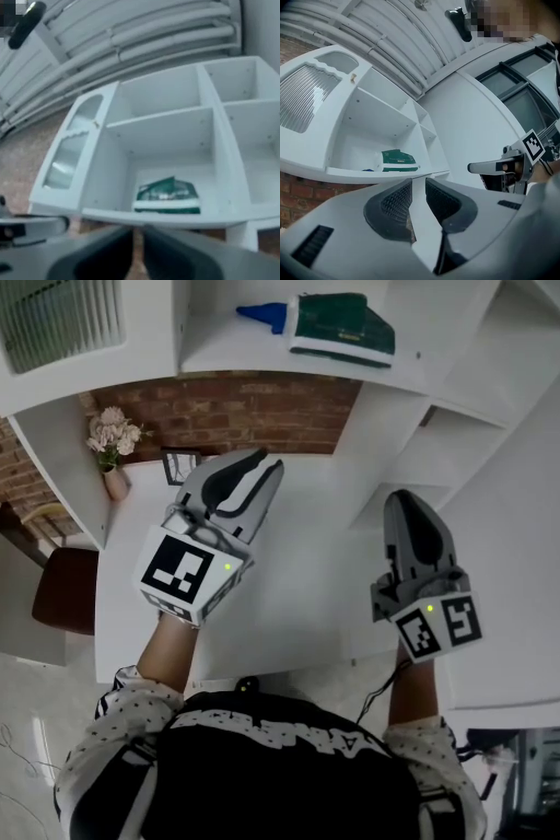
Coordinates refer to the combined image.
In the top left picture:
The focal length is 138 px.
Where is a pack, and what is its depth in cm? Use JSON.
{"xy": [167, 194], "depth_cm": 31.9}
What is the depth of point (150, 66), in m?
1.198
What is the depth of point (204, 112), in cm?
39.1
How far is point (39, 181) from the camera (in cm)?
49.7
